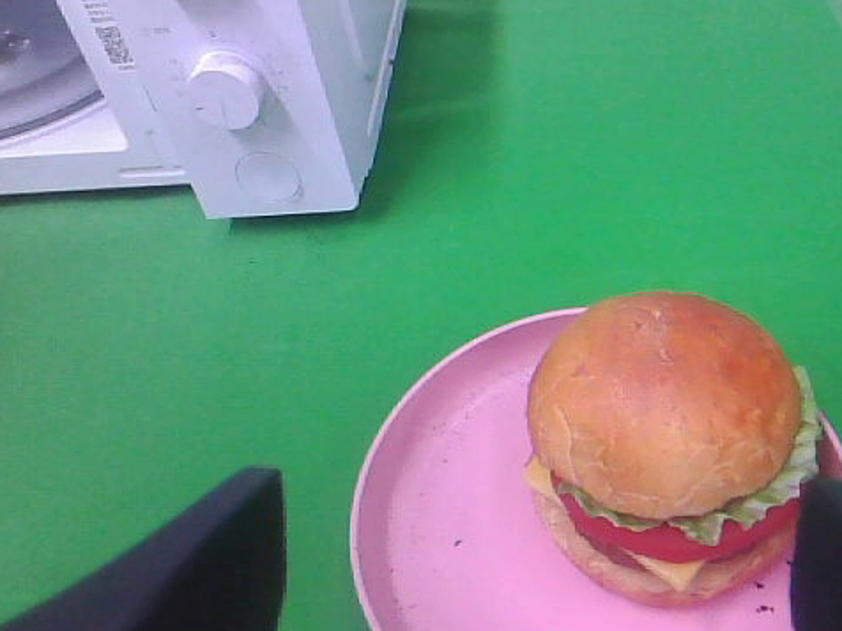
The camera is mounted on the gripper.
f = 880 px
lateral offset of the burger near x=665, y=425 from the gripper fingers? Tell me briefly.
Best guess: 47 mm right.
remaining end effector advance to the pink plate near x=459, y=587? Tell me briefly.
215 mm along the approach axis.
how far left right up down to get on the pink plate near x=459, y=587
Reply in plain English.
34 mm left and 179 mm down in the gripper's own frame.
